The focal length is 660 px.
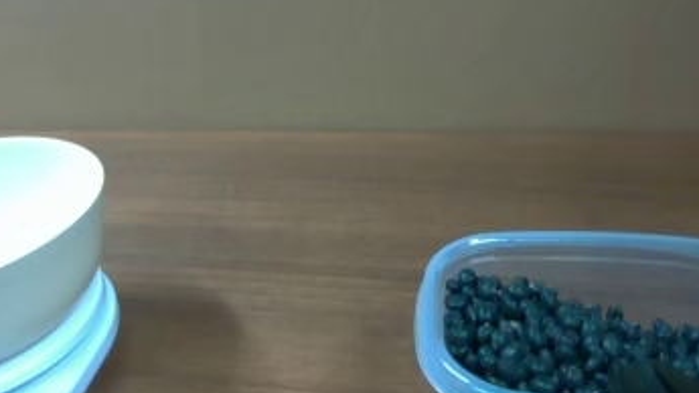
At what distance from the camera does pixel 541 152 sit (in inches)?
22.64

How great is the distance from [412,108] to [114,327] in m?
0.355

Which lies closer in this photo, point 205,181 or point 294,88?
point 205,181

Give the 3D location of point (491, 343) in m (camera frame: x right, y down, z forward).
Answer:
(0.059, 0.061, 0.283)

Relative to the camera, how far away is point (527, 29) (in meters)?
0.574

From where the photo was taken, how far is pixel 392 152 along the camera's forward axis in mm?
589

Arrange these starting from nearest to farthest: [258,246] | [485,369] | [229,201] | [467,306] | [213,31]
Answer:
[485,369] < [467,306] < [258,246] < [229,201] < [213,31]

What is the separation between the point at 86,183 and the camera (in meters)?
0.359

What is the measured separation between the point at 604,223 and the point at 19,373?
37.9 cm

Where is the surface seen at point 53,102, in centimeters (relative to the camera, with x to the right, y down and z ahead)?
(-31.0, -9.9, 66.5)

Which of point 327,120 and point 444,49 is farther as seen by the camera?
point 327,120

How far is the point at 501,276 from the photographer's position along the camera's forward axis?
0.330 meters

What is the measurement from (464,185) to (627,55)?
0.631 feet

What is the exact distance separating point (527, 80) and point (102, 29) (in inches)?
16.02

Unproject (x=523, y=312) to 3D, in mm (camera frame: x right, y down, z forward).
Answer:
(76, 51, 299)

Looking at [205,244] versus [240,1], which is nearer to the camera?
[205,244]

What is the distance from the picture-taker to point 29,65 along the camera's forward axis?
2.124ft

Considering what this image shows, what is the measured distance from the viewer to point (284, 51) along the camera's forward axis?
609mm

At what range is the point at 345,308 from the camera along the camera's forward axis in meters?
0.404

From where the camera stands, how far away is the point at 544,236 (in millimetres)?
333

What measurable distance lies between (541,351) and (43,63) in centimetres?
57.1

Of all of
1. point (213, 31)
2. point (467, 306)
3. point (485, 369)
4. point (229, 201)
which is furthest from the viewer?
point (213, 31)

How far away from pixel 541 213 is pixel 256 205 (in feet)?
0.705
